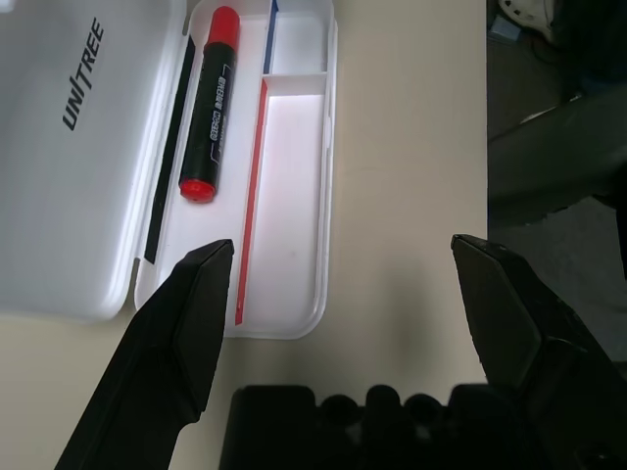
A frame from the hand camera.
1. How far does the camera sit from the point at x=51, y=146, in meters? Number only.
0.143
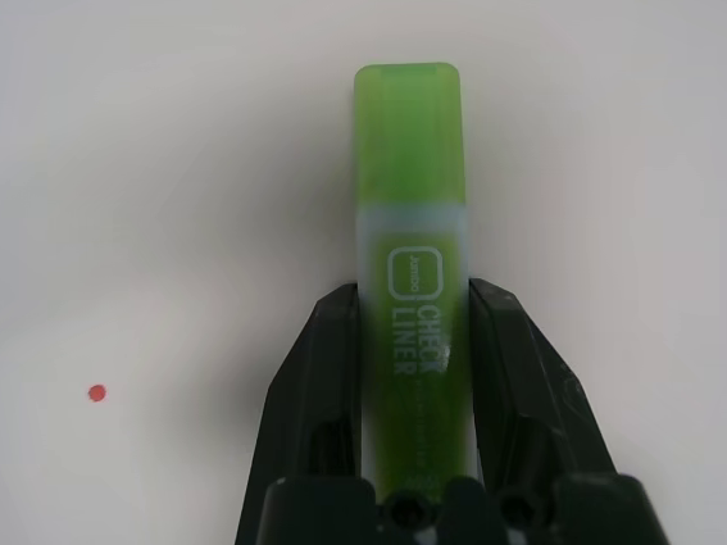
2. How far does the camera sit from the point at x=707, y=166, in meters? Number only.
0.118
